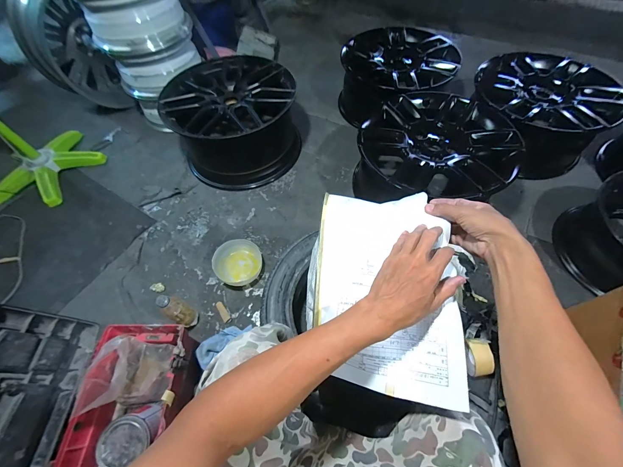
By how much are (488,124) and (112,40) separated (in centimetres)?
141.1

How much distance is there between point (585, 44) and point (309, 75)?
63.05 inches

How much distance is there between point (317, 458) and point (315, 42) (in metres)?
1.977

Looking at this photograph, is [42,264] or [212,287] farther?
[42,264]

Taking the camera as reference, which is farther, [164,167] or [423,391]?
[164,167]

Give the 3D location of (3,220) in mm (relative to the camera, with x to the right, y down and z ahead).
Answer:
(-1273, -55, 1108)

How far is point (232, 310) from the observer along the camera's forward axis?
862 mm

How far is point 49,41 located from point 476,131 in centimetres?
170.6

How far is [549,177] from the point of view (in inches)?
42.78

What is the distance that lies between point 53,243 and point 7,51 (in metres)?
1.807

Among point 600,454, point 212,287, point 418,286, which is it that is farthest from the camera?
point 212,287

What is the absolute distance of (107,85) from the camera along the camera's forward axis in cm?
147.9

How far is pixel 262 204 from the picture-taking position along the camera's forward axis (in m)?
1.067

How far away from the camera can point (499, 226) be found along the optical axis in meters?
0.369

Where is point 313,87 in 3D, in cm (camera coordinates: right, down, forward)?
(1.2, -84.2, 155.0)

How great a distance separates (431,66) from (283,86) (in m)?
0.643

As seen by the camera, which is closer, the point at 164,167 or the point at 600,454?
the point at 600,454

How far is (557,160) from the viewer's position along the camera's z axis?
1055mm

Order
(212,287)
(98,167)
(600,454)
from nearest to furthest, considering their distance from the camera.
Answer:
(600,454), (212,287), (98,167)

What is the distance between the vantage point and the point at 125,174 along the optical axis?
1.192 metres

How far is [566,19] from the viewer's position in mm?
1500

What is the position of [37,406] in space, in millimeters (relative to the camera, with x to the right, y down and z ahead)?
(-576, 364, 564)

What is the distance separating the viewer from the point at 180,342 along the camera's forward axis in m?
0.648
